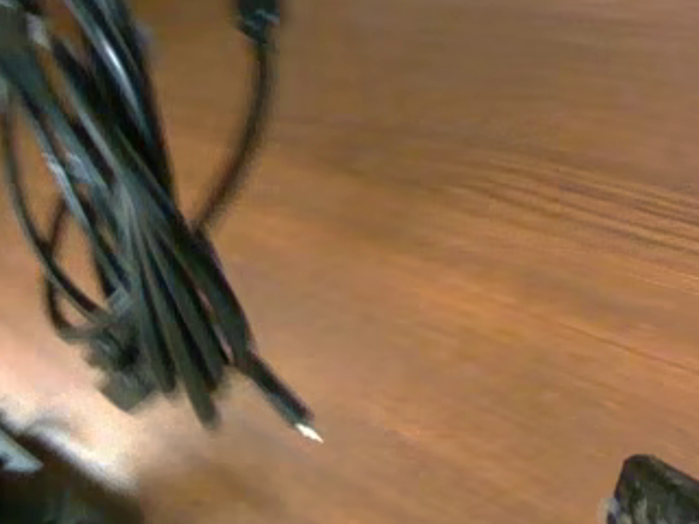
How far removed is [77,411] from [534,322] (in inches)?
14.94

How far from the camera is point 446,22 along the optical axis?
594 millimetres

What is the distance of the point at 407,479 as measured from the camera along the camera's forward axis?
0.462 meters

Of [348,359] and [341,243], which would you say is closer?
[348,359]

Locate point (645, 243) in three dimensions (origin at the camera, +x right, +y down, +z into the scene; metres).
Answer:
(0.182, -0.012, 0.460)

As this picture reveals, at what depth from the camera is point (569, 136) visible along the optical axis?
51.0 centimetres

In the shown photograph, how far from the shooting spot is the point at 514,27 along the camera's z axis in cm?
56.5

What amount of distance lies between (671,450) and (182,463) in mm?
326

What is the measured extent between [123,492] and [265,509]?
5.01 inches

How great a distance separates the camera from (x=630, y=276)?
0.456 metres

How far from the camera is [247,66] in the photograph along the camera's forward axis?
26.48 inches

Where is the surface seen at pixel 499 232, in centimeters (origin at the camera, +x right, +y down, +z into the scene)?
(10.2, -2.1, 50.3)

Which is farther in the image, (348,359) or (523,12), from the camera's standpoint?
(523,12)

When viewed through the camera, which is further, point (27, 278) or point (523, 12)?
point (27, 278)

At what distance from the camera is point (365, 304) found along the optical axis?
521 millimetres

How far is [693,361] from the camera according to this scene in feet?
1.394

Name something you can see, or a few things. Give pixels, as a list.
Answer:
- cables (116, 208)

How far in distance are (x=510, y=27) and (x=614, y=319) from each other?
0.252 meters
